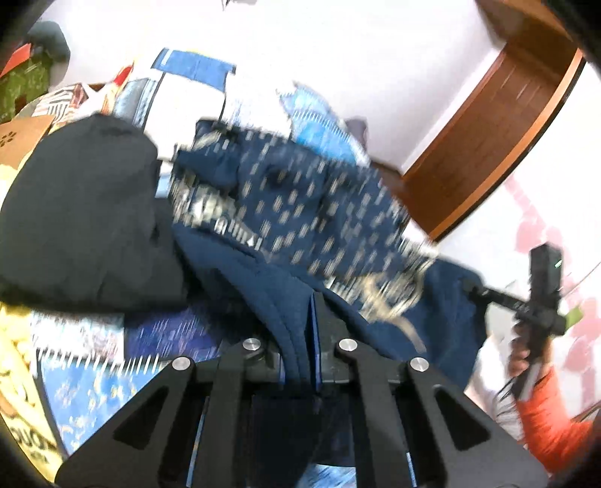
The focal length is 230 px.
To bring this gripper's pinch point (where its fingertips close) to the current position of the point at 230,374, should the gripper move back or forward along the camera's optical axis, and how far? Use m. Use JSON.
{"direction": "back", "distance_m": 0.068}

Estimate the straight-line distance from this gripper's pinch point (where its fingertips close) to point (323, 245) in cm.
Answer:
14.8

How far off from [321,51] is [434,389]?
1589mm

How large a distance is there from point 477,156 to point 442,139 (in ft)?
1.398

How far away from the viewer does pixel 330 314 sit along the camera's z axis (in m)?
0.099

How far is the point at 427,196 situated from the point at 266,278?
87.15 inches

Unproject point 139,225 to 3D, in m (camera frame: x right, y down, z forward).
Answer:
(-0.143, -0.014, 0.167)

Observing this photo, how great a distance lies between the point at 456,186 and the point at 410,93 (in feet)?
2.903

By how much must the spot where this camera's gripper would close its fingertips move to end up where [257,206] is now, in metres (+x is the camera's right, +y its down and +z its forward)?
(-0.049, -0.075, 0.125)

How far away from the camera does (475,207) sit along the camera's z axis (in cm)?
101.9

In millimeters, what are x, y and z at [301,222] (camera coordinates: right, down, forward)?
(1, -24, 280)

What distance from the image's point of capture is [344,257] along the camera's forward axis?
0.897 ft

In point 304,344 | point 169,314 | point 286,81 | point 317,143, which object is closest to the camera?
point 304,344

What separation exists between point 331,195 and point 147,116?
0.399 metres

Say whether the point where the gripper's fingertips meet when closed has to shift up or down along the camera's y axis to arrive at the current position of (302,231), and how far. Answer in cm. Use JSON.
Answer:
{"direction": "up", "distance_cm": 4.7}

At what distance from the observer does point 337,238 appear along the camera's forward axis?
27.8cm

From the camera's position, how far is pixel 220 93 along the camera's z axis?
463 millimetres

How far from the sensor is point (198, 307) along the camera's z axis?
19.3cm

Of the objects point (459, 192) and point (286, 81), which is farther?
point (459, 192)

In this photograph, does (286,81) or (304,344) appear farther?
(286,81)

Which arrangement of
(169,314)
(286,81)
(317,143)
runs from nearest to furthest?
(169,314) → (317,143) → (286,81)

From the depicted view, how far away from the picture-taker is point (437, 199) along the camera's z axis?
1.813 meters

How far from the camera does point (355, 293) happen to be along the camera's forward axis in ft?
0.837

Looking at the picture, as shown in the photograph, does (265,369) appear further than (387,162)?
No

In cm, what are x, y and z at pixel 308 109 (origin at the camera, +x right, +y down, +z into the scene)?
(2.2, -37.8, 58.3)

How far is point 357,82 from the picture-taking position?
130.2cm

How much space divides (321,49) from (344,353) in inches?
61.72
